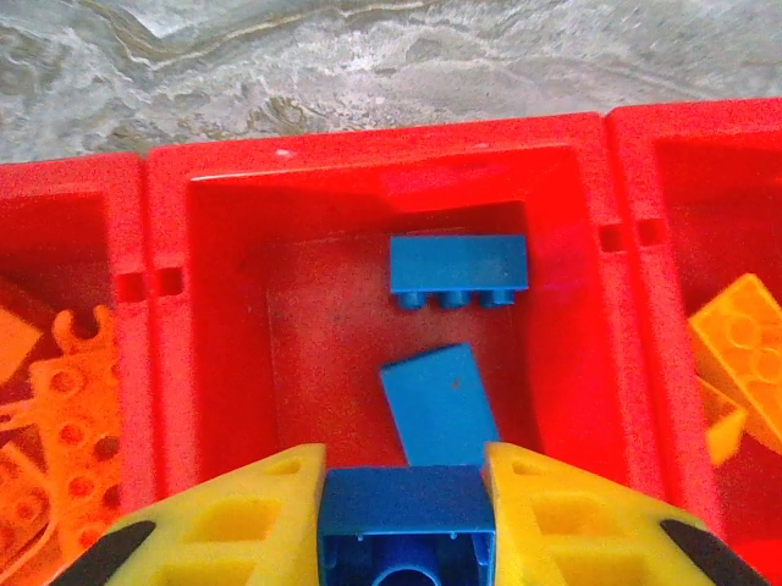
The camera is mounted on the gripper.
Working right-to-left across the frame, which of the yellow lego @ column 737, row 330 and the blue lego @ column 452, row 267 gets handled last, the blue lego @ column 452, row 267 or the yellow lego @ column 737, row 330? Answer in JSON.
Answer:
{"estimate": "the blue lego"}
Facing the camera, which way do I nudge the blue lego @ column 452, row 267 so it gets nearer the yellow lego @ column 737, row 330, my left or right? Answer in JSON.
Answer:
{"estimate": "left"}
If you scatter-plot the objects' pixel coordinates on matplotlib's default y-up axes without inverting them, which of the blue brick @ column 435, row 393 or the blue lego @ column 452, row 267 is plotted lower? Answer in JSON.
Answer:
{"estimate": "the blue lego"}
